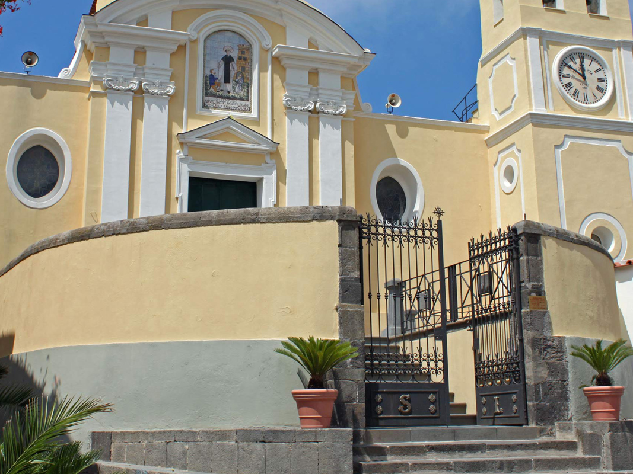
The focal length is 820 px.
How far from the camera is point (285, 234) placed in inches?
367

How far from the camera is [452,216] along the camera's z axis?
58.9 ft

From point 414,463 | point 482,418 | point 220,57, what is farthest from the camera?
point 220,57

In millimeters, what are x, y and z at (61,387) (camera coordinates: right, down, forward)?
(-3007, 1784, 9685)

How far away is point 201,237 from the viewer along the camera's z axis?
936 cm

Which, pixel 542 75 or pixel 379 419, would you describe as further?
pixel 542 75

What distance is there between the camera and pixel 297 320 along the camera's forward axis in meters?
9.09

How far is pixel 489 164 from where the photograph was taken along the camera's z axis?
1860 centimetres

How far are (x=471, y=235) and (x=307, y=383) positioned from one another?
391 inches

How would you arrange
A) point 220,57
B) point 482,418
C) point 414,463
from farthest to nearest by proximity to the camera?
point 220,57
point 482,418
point 414,463

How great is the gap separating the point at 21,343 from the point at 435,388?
538 centimetres

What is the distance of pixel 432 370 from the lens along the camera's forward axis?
10064 millimetres

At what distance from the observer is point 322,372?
336 inches

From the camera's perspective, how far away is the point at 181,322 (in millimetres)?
9178

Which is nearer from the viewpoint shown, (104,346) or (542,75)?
(104,346)

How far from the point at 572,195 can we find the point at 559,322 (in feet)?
25.1

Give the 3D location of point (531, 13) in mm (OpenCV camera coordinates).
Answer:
(4765, -4942, 18202)

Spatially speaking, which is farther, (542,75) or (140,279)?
(542,75)

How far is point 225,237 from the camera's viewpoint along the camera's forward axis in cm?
934

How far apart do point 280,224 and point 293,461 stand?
8.82ft

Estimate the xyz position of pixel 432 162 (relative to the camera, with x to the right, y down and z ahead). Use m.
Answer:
(2.56, -1.65, 18.08)

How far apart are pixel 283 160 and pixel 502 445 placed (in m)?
8.98

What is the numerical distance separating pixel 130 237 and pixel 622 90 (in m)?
13.1
